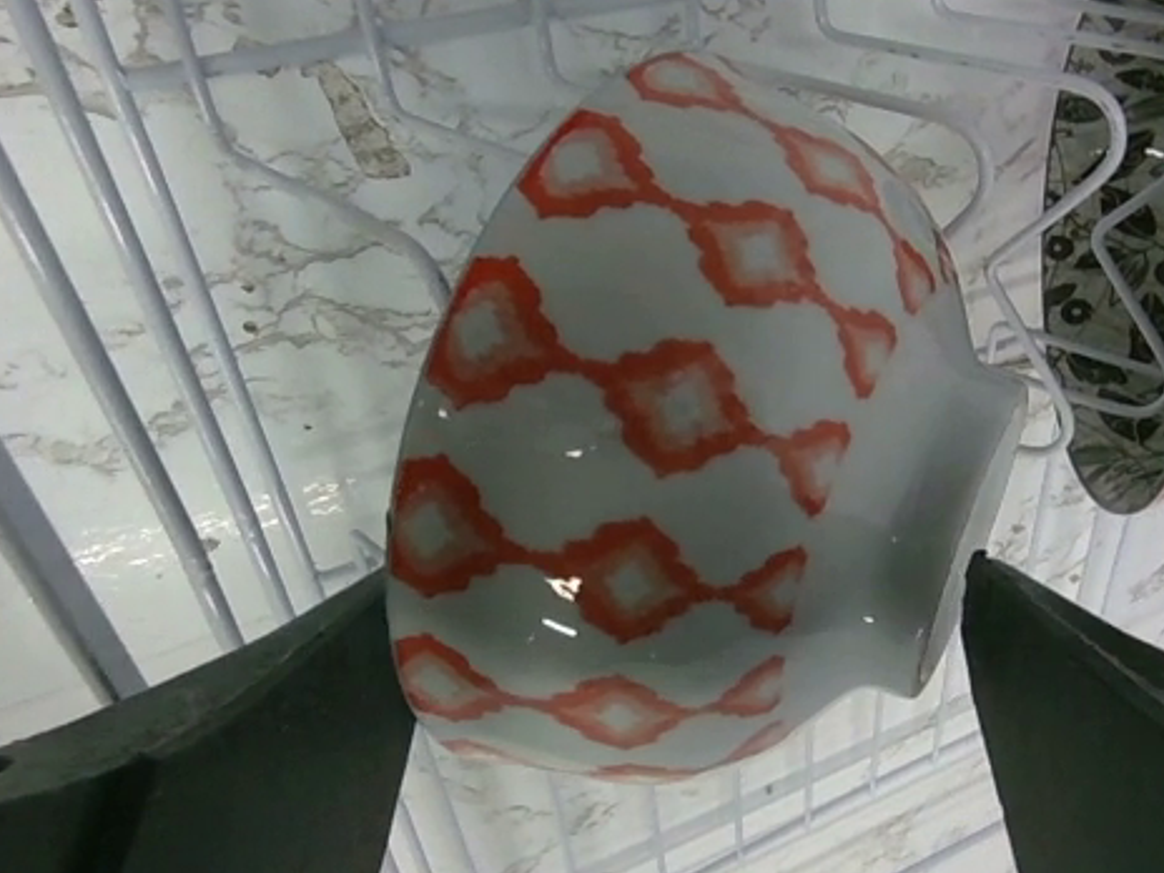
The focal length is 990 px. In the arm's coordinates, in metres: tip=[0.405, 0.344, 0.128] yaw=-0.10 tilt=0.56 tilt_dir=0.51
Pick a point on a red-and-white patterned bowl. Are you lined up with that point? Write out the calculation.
Red-and-white patterned bowl: at (706, 430)
Going straight down, the gripper lands at: (692, 582)
Offset right in the image ≈ -0.008 m
Offset up in the image ≈ 0.040 m
Image right, in the arm's axes = (cos(yaw), sin(yaw)) = (cos(-0.10), sin(-0.10)) = (0.995, -0.100)
Image up, in the arm's axes = (-sin(yaw), cos(yaw)) = (0.100, 0.995)
Move = offset right × image right + offset up × image up = -0.008 × (0.995, -0.100) + 0.040 × (0.100, 0.995) = (-0.004, 0.041) m
Goal = tip + move = (0.405, 0.344) + (-0.004, 0.041) = (0.401, 0.385) m
Length of the move = √((-0.004)² + 0.041²) = 0.041 m
Lined up (within 0.02 m)? 0.041 ≥ 0.02, so no
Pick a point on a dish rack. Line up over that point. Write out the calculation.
Dish rack: at (919, 18)
Going straight down, the gripper lands at: (692, 582)
Offset right in the image ≈ 0.117 m
Offset up in the image ≈ 0.058 m
Image right, in the arm's axes = (cos(yaw), sin(yaw)) = (cos(-0.10), sin(-0.10)) = (0.995, -0.100)
Image up, in the arm's axes = (-sin(yaw), cos(yaw)) = (0.100, 0.995)
Move = offset right × image right + offset up × image up = 0.117 × (0.995, -0.100) + 0.058 × (0.100, 0.995) = (0.122, 0.046) m
Goal = tip + move = (0.405, 0.344) + (0.122, 0.046) = (0.527, 0.390) m
Length of the move = √(0.122² + 0.046²) = 0.130 m
Lined up before moving (within 0.02 m)? 0.130 ≥ 0.02, so no
